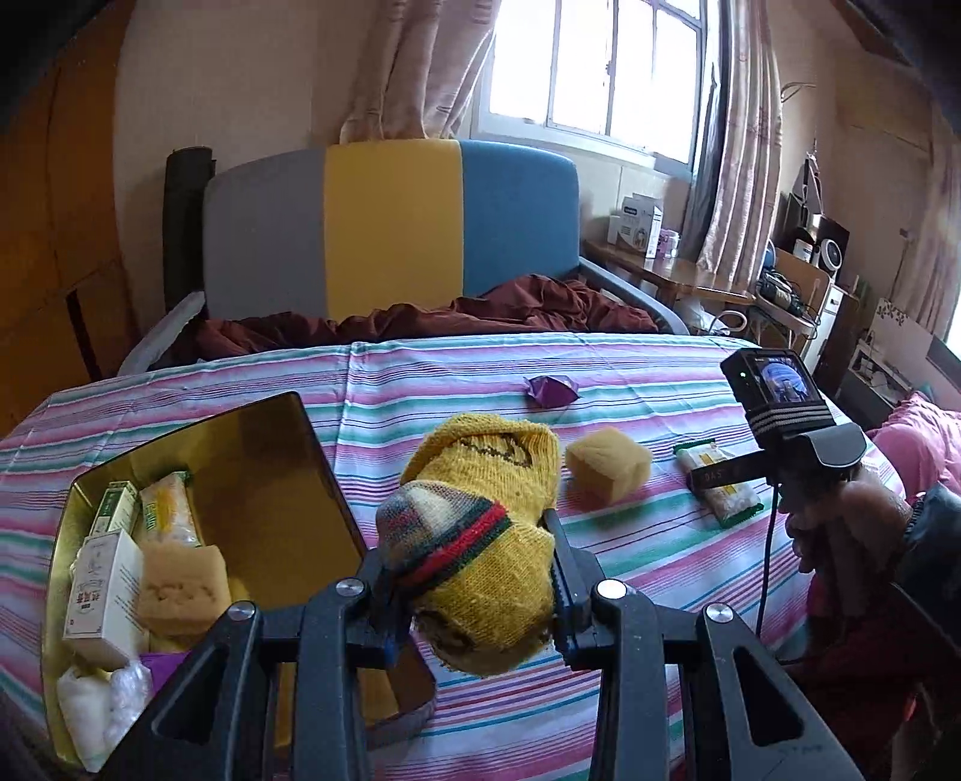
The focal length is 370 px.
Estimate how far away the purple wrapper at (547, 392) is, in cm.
40.0
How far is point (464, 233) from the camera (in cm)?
91.1
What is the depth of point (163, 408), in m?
0.35
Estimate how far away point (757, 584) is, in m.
0.22
